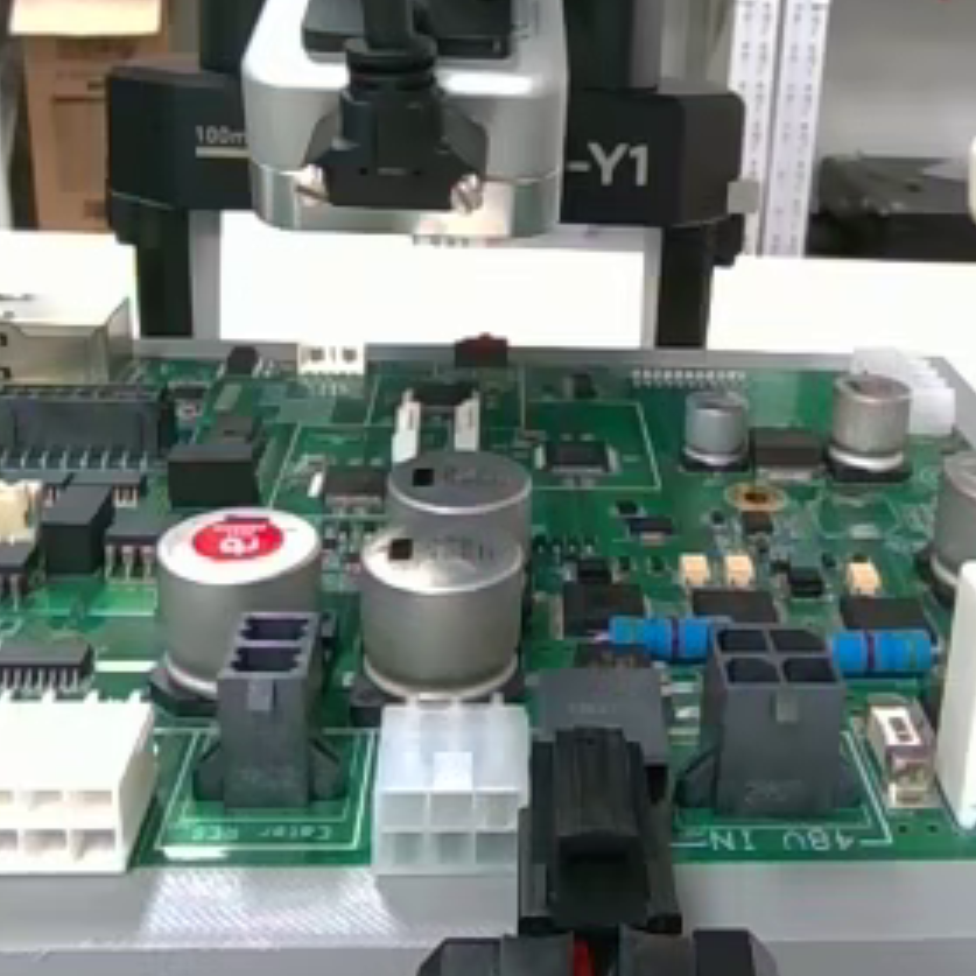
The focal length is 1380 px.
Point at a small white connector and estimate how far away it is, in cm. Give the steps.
Pixel: (453, 788)
Edge pixels: (451, 704), (451, 869)
Size in pixels = 869 − 704 = 165 px
Physical size ≈ 1.6 cm
Distance from the camera = focal length × physical size / size in pixels = 1380 × 1.6 / 165 = 13.4 cm
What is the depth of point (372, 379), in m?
0.257
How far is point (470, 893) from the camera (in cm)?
13.5
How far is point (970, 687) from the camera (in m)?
0.150
